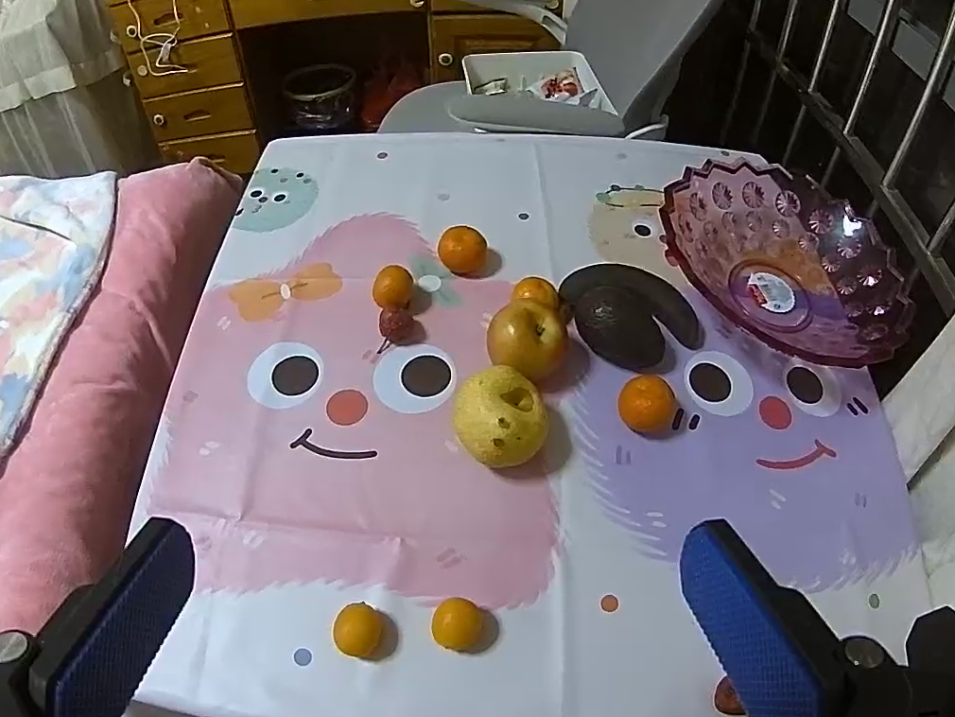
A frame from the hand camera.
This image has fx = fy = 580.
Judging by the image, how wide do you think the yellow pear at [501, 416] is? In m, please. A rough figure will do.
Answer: My estimate is 0.07 metres.
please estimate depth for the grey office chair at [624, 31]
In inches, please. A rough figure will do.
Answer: The depth is 32 inches.
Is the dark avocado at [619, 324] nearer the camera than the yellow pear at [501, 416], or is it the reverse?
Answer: The yellow pear.
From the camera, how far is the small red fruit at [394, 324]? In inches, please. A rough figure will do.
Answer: Its depth is about 19 inches.
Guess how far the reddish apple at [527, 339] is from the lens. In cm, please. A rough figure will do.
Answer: It's 43 centimetres away.
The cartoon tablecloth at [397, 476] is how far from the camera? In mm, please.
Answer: 430 millimetres.
